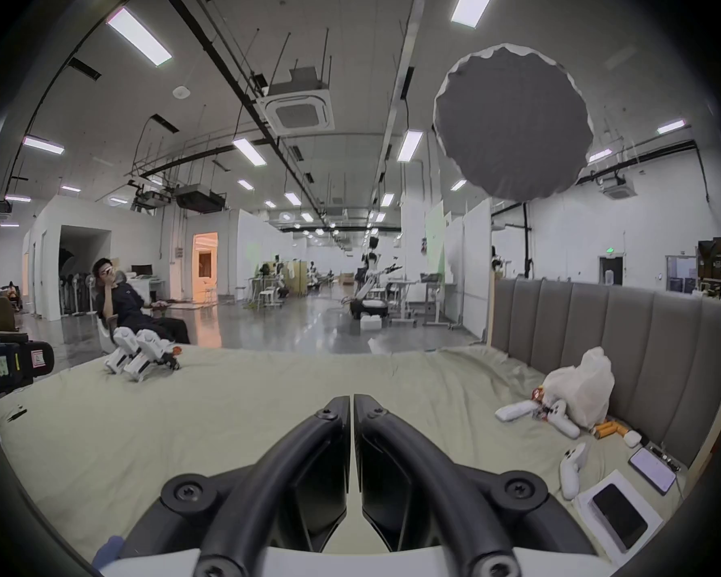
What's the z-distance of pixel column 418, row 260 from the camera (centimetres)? around 587 cm
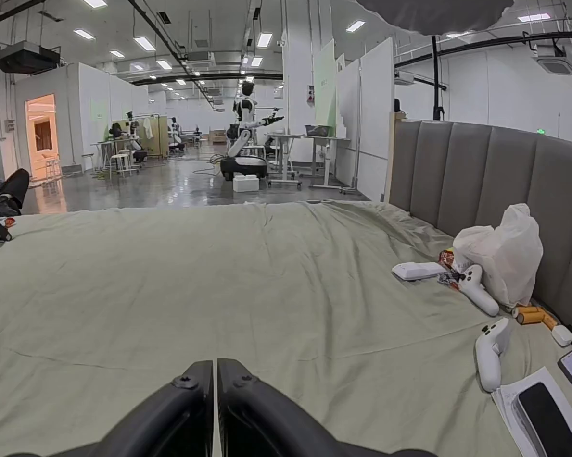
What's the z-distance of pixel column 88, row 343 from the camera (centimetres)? around 29 cm
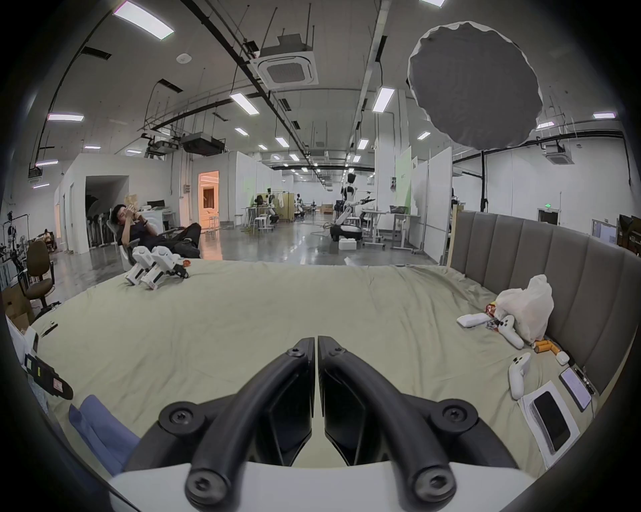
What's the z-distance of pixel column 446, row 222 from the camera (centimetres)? around 228 cm
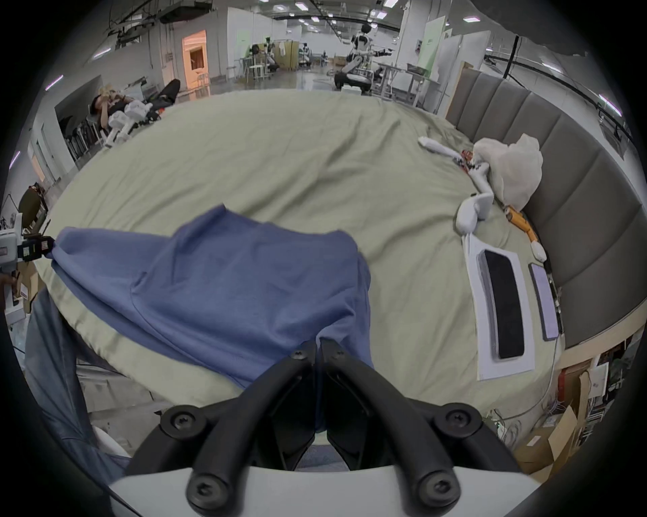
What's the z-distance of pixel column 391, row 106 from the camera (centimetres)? around 62 cm
